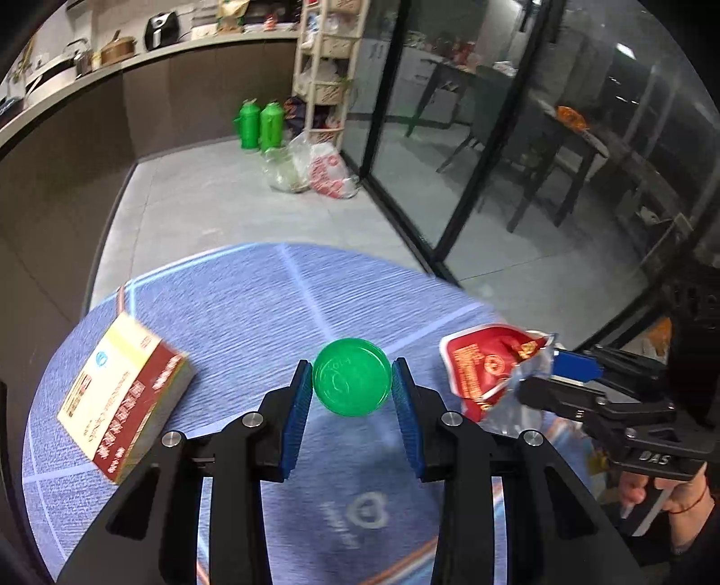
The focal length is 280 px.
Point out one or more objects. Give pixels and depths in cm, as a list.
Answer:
- cap (352,377): 11.2 cm

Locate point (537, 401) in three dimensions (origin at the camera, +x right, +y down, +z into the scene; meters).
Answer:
(0.098, 0.053, 0.117)

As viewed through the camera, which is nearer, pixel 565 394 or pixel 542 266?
pixel 565 394

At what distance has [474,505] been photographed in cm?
4.3

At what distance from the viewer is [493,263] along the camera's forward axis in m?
0.811

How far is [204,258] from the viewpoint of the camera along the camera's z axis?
0.234m

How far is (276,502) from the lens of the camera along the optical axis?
0.136 meters

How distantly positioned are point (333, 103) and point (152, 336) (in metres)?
1.513

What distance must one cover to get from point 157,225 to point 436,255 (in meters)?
1.244

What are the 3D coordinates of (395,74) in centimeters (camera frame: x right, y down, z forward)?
(18.5, -100.8, 90.2)

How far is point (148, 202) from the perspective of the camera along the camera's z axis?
3.561 feet

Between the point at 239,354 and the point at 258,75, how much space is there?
1.884 m

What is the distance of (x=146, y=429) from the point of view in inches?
4.79

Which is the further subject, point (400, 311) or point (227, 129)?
point (227, 129)

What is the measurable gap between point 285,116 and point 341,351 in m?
1.645

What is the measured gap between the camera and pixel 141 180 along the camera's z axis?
3.918ft

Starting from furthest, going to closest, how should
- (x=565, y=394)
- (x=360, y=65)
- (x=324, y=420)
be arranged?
1. (x=360, y=65)
2. (x=324, y=420)
3. (x=565, y=394)

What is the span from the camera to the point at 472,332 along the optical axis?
16.6 cm
